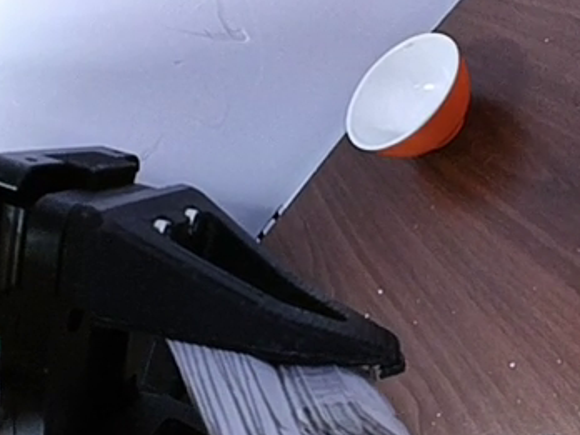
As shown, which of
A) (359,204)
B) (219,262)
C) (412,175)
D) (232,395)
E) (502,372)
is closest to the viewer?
(232,395)

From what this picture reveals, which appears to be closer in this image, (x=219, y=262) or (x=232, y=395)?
(x=232, y=395)

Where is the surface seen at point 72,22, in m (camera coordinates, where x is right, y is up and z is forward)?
(-0.224, 0.198, 0.529)

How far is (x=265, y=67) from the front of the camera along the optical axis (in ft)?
1.981

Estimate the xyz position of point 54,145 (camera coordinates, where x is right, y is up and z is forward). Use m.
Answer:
(-0.261, 0.082, 0.589)

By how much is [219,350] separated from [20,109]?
0.538m

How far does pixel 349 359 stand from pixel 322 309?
19 millimetres

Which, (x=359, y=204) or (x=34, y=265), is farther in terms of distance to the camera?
(x=359, y=204)

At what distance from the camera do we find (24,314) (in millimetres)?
113

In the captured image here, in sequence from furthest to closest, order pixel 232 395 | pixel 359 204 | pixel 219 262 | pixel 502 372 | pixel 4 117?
pixel 4 117 → pixel 359 204 → pixel 502 372 → pixel 219 262 → pixel 232 395

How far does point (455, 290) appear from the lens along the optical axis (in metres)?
0.384

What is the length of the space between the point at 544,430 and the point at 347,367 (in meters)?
0.221

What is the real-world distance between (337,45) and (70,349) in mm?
540

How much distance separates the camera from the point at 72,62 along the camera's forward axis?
550 millimetres

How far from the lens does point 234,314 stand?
118 mm

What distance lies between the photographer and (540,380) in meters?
0.300

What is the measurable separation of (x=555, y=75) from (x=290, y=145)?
1.084 ft

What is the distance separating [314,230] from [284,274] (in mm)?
406

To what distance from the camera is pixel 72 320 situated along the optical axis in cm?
12.1

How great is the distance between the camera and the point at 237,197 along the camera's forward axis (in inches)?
26.72

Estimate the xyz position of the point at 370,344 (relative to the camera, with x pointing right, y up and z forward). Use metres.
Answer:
(0.019, -0.029, 0.129)

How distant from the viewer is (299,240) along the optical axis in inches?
22.35

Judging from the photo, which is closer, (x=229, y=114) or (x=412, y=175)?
(x=412, y=175)
